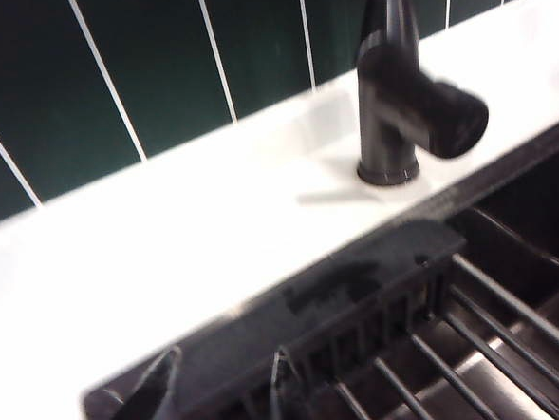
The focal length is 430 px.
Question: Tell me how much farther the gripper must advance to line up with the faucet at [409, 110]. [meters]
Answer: 0.193 meters

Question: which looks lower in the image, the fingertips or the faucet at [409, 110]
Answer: the fingertips

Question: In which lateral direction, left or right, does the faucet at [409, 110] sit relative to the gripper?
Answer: right

